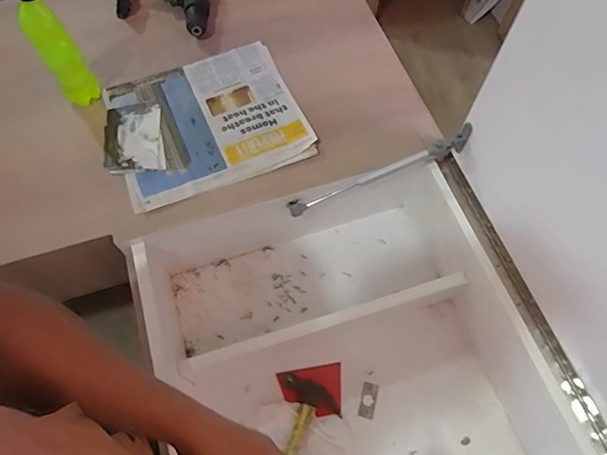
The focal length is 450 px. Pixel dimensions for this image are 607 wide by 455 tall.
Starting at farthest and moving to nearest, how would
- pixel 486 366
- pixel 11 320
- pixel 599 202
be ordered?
pixel 486 366
pixel 599 202
pixel 11 320

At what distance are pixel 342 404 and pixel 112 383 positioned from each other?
1.488ft

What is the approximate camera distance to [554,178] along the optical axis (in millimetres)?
712

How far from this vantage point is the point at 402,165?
72.8cm

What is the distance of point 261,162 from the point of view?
741mm

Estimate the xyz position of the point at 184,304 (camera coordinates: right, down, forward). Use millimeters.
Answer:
(-220, 141, 821)

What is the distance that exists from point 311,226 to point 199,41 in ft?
1.368

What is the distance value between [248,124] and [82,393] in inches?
20.09

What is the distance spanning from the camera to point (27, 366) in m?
0.357

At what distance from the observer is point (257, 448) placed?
1.455 ft

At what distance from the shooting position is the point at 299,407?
0.740 meters

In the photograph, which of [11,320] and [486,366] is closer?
[11,320]

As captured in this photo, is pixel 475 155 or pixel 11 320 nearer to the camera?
pixel 11 320

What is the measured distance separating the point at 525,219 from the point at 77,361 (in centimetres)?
67.3

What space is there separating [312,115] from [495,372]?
0.533m

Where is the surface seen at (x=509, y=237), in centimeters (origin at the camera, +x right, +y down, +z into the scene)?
(33.8, 1.6, 75.4)

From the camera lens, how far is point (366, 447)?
731 millimetres

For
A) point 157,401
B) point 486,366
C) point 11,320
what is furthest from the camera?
point 486,366

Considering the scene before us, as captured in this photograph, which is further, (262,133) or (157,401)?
(262,133)

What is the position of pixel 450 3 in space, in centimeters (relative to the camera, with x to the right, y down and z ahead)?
(59.9, -91.8, 186.6)

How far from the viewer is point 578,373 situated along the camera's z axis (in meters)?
0.624

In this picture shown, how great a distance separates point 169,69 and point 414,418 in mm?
756

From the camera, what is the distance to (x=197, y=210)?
706mm
